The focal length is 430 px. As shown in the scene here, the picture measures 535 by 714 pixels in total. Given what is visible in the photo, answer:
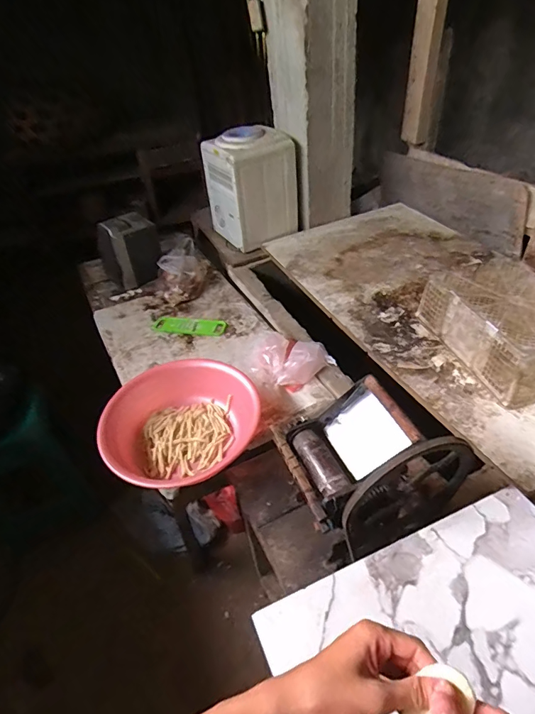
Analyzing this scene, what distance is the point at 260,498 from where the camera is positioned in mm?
1033

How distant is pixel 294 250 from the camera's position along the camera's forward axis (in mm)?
1936

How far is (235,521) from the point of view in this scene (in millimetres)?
1543

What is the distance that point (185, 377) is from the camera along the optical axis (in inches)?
49.59

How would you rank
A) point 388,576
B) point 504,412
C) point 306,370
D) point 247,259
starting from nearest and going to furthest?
1. point 388,576
2. point 504,412
3. point 306,370
4. point 247,259

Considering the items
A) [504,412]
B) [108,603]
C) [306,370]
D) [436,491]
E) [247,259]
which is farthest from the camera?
[247,259]

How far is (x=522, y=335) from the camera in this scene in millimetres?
1131

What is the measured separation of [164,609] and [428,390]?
1175 millimetres

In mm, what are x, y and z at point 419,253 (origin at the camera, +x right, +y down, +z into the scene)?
(634, -430, 1808)

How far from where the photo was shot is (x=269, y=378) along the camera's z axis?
133.3 cm

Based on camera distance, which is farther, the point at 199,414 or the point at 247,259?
the point at 247,259

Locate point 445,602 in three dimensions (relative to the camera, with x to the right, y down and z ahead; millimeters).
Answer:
(257, 355, 628)

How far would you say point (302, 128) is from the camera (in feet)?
5.91

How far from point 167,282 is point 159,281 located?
0.236 feet

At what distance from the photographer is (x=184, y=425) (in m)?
1.23

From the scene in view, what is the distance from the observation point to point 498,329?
45.18 inches

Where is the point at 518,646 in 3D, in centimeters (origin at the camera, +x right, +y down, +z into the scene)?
(33.5, 38.6, 57.9)

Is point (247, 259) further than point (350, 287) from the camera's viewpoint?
Yes

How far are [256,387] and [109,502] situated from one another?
2.899 feet

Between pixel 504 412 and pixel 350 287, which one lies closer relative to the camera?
pixel 504 412

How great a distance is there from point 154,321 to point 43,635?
3.859 ft

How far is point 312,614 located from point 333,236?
1.64 meters

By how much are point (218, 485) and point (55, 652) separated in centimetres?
93.1
